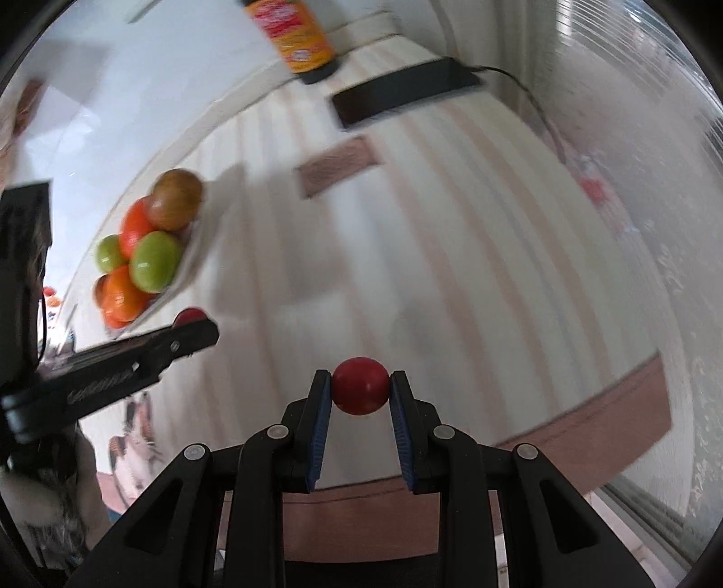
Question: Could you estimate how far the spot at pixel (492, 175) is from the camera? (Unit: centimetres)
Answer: 18.3cm

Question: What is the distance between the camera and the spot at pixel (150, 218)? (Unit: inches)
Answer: 8.3in

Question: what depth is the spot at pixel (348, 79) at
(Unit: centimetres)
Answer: 26.1cm

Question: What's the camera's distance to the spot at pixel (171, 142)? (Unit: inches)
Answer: 12.5in

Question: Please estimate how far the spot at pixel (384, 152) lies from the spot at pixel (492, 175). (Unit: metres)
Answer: 0.095m

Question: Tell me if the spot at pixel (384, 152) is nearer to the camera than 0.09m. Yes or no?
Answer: no

